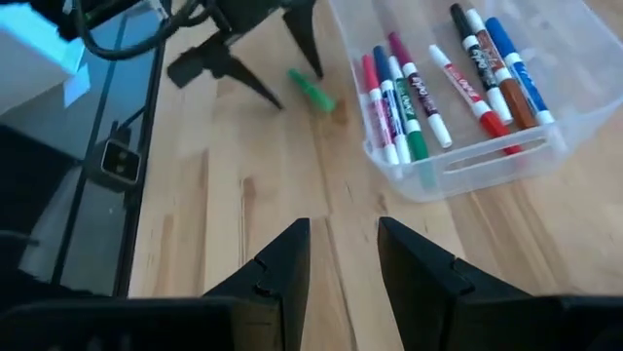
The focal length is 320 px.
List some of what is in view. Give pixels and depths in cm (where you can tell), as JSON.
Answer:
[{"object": "green marker", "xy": [311, 92], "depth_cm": 33.1}, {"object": "clear bin", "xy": [467, 160]}]

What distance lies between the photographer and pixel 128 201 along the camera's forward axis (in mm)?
359

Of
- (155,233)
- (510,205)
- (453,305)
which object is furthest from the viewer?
(155,233)

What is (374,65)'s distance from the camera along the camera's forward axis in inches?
12.07

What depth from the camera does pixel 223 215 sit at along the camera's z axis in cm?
31.0

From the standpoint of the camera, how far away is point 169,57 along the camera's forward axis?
1.574 feet

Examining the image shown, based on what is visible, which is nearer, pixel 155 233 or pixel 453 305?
pixel 453 305

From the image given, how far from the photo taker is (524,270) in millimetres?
200

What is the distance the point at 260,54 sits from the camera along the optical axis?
399mm

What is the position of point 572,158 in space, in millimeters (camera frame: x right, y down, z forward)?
(177, -12, 217)

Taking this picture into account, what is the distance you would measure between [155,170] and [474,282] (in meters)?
0.390

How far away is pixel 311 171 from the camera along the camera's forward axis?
0.963 ft

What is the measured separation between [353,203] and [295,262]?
0.195 m

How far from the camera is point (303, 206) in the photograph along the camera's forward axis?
28.1 cm

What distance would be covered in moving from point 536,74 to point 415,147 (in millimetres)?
114

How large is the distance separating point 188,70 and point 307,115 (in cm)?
11.8

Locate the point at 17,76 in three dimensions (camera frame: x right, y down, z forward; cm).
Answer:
(-238.7, -78.1, 247.7)

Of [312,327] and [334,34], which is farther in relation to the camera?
[334,34]
